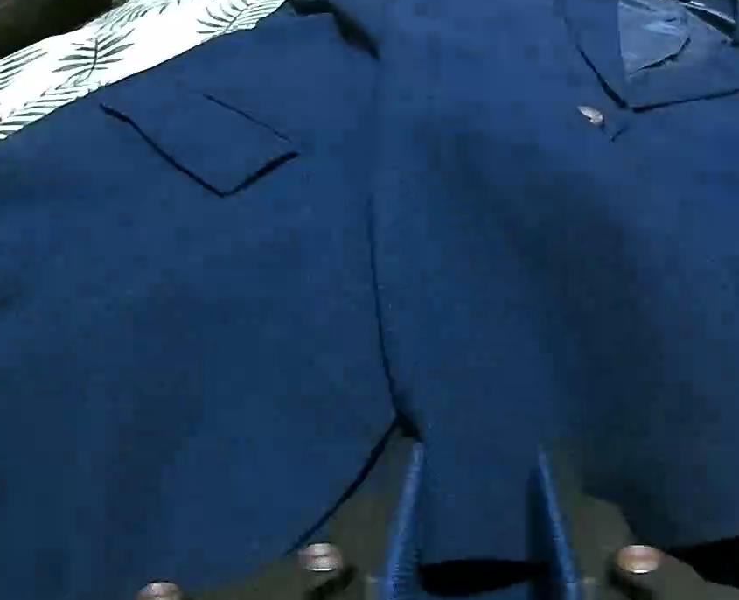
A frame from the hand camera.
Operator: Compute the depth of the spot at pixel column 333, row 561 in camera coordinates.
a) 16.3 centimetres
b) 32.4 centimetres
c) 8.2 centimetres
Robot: c
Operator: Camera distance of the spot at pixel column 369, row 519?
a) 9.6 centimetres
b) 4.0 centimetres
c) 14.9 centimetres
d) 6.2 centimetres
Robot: a
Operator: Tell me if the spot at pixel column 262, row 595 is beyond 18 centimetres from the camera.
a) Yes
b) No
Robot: b
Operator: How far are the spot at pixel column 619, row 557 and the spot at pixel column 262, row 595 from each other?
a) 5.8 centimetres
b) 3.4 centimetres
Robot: a
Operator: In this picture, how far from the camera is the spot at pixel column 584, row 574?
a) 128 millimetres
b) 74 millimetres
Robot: b
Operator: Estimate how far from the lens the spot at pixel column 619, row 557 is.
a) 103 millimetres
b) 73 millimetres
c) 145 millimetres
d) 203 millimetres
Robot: b
